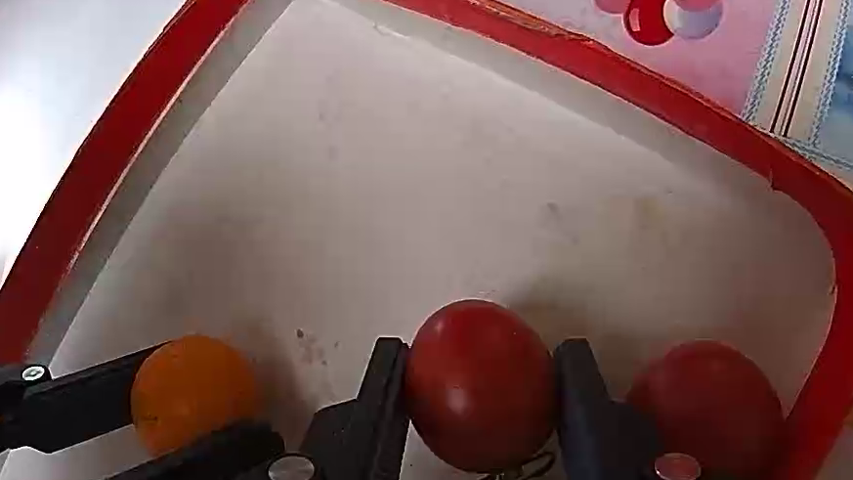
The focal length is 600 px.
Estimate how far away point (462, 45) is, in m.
0.161
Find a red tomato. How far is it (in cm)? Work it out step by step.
Position in the image: (480, 373)
Endpoints: (465, 300), (493, 471)
Span in the image = sqrt((493 - 465)^2 + (471 - 300)^2) = 173 px
True span ≈ 3.2 cm
Depth = focal length * true span / span in the image = 600 * 3.2 / 173 = 11.1 cm
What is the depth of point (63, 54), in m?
1.761
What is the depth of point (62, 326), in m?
0.174
